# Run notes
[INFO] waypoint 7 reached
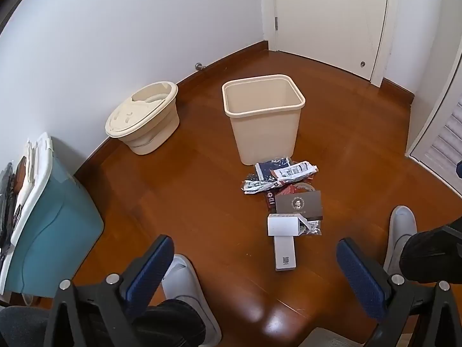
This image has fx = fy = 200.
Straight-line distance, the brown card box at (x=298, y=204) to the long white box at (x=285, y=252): 14.7 centimeters.
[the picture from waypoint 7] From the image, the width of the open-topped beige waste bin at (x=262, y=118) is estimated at 21.1 centimeters.
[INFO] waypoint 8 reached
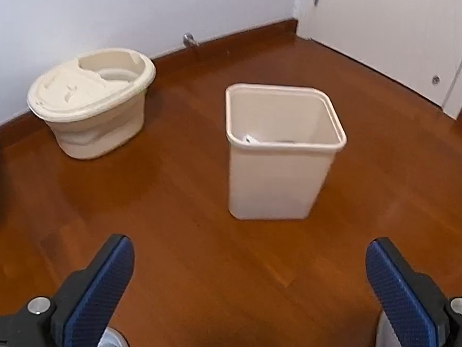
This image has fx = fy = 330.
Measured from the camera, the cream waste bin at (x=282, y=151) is 62.2 centimeters away.
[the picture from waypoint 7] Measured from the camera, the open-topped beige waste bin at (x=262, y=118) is 54.3 centimeters away.
